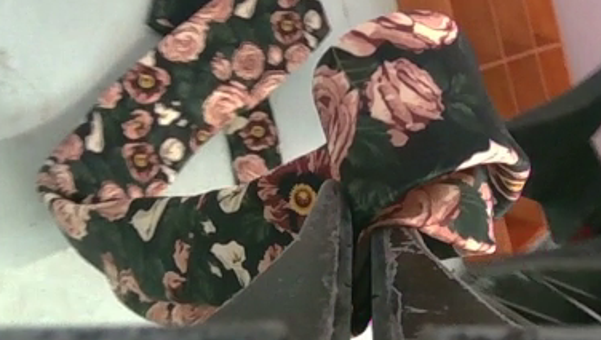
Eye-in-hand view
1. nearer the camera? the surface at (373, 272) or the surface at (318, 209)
The surface at (373, 272).
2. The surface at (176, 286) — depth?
21 centimetres.
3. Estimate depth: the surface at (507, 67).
64 centimetres.
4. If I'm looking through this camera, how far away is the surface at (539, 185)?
38 centimetres.
